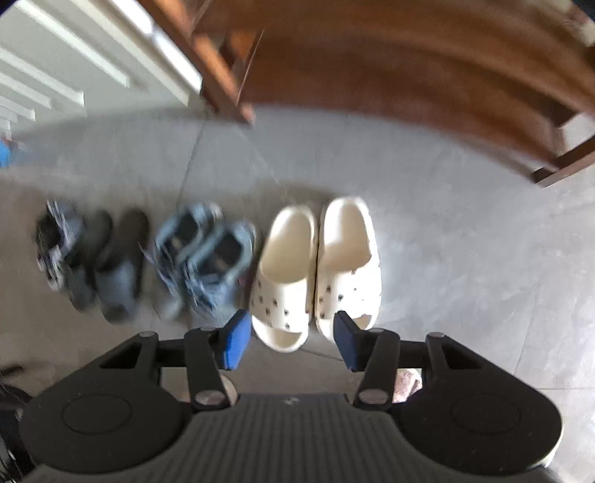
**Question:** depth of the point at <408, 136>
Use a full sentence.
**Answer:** From the lens, the point at <408, 136> is about 53.1 centimetres away.

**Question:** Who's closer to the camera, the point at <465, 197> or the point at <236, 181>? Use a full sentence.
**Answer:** Weighing the point at <465, 197> against the point at <236, 181> for camera distance, the nearer is the point at <465, 197>.

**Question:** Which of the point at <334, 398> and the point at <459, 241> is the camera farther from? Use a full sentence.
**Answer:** Between the point at <334, 398> and the point at <459, 241>, the one lying at greater depth is the point at <459, 241>.

